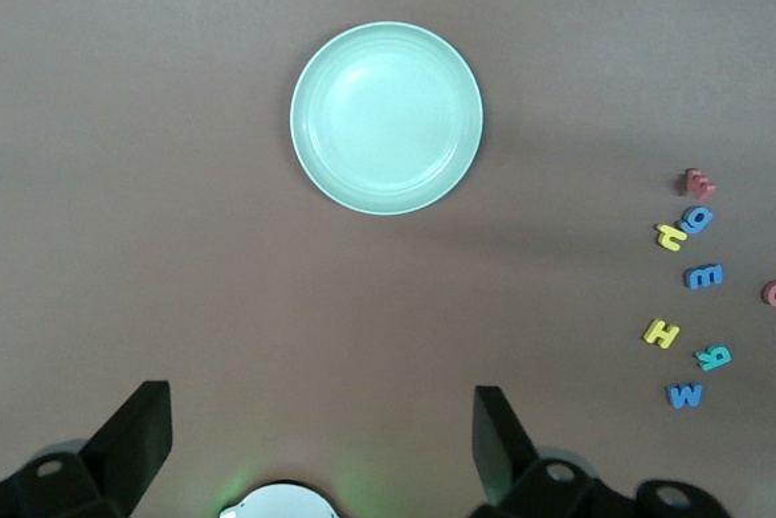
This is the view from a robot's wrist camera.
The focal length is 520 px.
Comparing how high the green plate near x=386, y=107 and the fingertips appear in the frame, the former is higher.
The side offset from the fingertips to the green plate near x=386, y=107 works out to 4.1 centimetres to the right.
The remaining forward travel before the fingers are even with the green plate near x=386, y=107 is 39.9 centimetres.
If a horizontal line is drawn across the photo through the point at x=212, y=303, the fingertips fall below it.
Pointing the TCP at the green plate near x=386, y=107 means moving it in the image up.
